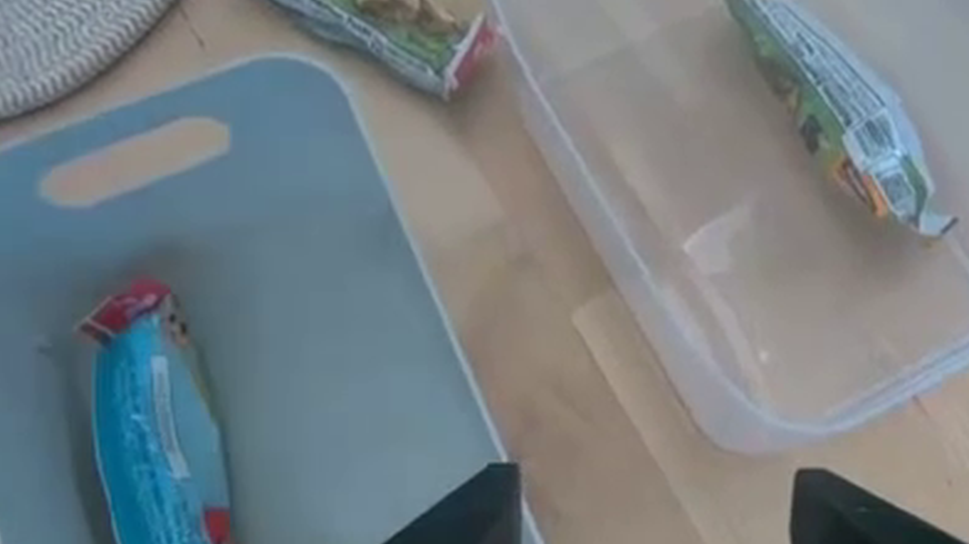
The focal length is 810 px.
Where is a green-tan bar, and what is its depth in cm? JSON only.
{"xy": [829, 82], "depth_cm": 29.1}
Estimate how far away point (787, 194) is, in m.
0.310
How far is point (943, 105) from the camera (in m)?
0.322
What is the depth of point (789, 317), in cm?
29.4
